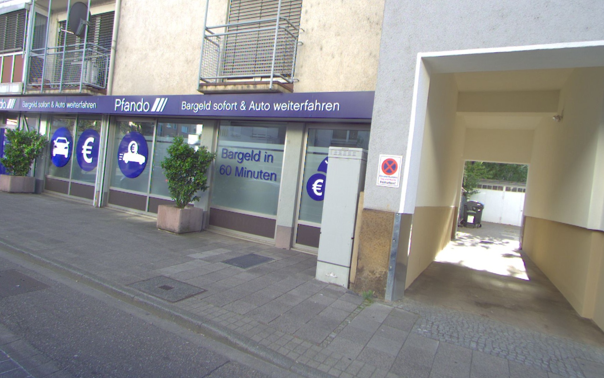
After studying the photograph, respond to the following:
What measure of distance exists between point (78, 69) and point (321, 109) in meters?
7.52

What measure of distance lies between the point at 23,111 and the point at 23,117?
1315mm

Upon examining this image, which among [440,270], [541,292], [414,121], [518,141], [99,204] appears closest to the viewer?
[414,121]

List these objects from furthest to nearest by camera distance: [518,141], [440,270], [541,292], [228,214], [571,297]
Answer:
[518,141]
[228,214]
[440,270]
[541,292]
[571,297]

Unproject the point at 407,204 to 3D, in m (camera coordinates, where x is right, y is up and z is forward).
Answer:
(1.36, -0.20, 4.59)

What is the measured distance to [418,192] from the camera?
4.91 metres

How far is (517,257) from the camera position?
10465mm

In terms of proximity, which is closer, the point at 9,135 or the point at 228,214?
the point at 228,214

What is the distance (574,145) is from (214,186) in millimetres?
7099

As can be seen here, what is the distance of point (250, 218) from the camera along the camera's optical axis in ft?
24.3

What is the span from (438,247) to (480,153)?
6.36m

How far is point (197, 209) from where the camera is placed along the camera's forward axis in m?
7.62

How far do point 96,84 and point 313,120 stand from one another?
6660 millimetres

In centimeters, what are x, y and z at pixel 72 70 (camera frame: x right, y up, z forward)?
(-636, 315, 968)

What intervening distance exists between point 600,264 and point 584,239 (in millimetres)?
551

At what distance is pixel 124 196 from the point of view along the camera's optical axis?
9.29 meters

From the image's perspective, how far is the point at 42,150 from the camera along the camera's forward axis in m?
11.1

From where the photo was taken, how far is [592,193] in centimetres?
498

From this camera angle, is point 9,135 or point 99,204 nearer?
point 99,204

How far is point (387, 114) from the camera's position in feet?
15.4

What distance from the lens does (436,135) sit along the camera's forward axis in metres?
6.43

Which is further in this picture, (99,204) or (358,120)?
(99,204)

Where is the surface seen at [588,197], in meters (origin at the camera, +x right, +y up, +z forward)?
(4.15, -0.11, 5.16)
